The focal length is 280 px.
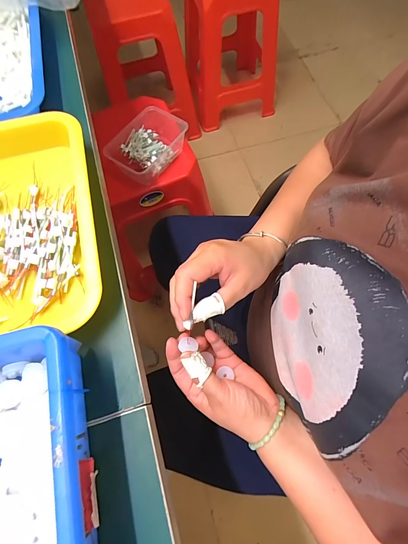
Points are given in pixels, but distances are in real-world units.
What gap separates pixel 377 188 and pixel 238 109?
48.80 inches

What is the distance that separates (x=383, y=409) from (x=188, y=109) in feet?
4.182

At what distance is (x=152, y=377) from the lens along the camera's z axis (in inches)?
21.10

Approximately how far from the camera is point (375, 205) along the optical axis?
0.750 ft

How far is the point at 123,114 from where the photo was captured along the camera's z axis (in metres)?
0.766

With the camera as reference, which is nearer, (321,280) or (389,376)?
(389,376)

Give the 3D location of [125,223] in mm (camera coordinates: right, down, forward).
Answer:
(-187, -112, 690)

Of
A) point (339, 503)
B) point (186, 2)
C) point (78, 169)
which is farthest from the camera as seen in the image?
point (186, 2)

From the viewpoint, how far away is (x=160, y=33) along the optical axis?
0.959 meters

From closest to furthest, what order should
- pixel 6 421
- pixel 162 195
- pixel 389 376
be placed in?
pixel 389 376
pixel 6 421
pixel 162 195

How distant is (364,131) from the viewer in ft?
0.770

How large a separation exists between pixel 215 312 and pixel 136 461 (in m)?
0.144

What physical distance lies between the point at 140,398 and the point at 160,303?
30.83 inches

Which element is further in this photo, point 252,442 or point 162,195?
point 162,195

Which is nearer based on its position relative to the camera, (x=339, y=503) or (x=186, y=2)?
(x=339, y=503)

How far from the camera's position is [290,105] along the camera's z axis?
1335mm

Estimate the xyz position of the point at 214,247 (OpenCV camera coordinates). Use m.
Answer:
(0.012, -0.023, 0.279)

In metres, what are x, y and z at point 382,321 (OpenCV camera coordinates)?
(0.137, 0.038, 0.207)

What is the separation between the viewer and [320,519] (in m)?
0.251

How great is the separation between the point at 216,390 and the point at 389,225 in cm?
21.6

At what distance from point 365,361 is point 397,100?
201mm

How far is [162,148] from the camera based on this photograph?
2.134ft

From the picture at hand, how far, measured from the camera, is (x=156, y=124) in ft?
2.182
